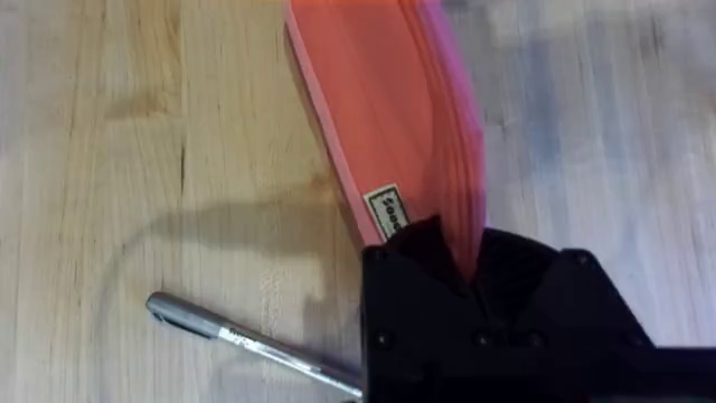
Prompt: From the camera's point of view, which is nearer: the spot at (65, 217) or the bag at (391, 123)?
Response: bag at (391, 123)

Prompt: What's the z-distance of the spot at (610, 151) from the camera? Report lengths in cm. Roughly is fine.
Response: 28

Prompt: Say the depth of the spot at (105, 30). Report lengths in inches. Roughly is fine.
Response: 10

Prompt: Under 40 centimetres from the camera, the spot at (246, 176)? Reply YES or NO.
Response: YES

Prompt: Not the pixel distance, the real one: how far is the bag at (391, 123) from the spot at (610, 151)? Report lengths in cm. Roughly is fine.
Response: 18

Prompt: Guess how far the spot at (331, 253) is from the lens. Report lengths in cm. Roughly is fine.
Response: 26

